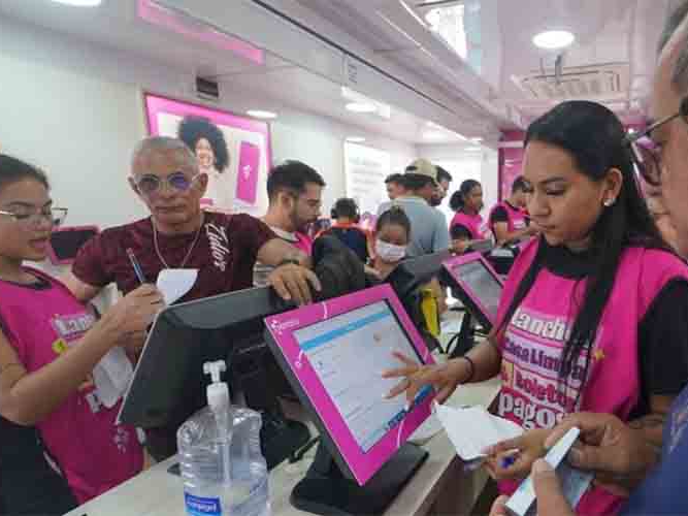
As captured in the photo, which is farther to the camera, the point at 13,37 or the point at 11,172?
the point at 13,37

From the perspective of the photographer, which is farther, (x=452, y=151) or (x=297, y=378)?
(x=452, y=151)

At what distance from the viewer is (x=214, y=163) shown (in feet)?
12.1

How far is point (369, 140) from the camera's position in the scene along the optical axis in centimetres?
652

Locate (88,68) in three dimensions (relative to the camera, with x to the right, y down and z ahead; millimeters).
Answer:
(-1549, -1152, 2790)

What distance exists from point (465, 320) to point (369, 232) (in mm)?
2829

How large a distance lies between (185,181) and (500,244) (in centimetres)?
205

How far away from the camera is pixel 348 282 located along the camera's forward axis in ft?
3.49

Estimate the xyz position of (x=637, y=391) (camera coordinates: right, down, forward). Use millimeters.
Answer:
(528, 240, 758)

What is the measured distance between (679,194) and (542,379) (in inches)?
22.8

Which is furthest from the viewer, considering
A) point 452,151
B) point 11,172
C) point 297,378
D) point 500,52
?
point 452,151

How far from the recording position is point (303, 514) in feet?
2.67

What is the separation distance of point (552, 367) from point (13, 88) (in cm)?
286

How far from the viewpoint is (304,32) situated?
2.16 m

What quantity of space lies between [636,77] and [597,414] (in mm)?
4435

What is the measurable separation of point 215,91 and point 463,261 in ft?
9.43

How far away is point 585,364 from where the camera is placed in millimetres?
816

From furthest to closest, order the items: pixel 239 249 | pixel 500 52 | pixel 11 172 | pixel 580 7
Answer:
pixel 500 52, pixel 580 7, pixel 239 249, pixel 11 172

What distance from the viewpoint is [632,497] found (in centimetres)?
54

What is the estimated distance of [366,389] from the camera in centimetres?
81

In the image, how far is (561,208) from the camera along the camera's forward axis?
0.86 metres

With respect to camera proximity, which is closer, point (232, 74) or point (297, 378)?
point (297, 378)

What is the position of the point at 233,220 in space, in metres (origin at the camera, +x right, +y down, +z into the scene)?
(-0.39, -0.14, 1.62)
